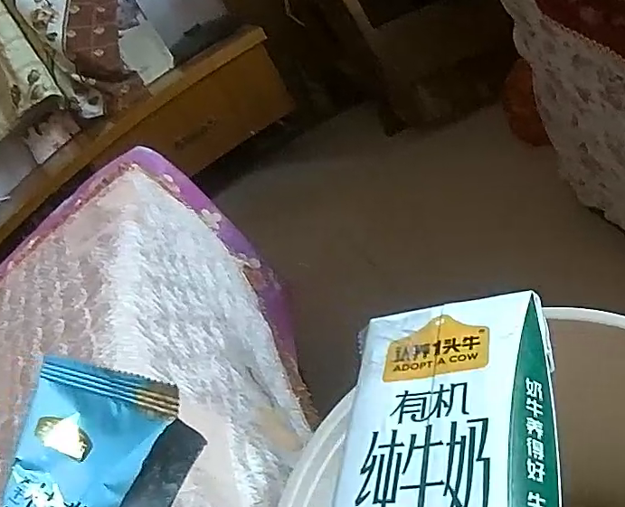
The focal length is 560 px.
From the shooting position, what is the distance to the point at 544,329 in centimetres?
13.1

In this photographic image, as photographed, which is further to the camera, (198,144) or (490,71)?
(198,144)

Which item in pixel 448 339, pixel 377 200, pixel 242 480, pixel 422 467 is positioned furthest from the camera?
pixel 377 200

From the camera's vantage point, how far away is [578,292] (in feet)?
2.429

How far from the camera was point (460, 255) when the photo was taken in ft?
3.064

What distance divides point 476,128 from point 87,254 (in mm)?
981

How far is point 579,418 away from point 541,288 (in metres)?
0.516

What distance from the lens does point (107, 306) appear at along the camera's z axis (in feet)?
1.259

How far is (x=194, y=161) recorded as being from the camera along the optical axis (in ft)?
4.790

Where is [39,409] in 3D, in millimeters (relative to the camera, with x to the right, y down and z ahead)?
(-99, 47, 176)

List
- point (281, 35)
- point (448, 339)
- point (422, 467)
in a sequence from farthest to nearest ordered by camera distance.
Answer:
point (281, 35)
point (448, 339)
point (422, 467)

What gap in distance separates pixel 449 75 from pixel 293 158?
0.519 m

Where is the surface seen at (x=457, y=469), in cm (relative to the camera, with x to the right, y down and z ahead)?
(2.8, 4.2, 10.0)

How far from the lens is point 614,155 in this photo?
2.059 ft

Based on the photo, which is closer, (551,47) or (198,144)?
(551,47)

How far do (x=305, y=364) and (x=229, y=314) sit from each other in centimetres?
37.3

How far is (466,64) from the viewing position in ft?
4.141

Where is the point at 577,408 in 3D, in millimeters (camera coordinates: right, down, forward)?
(158, 89, 296)

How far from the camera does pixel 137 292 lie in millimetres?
408

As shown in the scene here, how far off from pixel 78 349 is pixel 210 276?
22.4 cm

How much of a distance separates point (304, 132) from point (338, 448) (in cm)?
149.8

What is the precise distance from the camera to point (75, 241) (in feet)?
1.830

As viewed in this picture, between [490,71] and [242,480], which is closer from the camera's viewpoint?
[242,480]
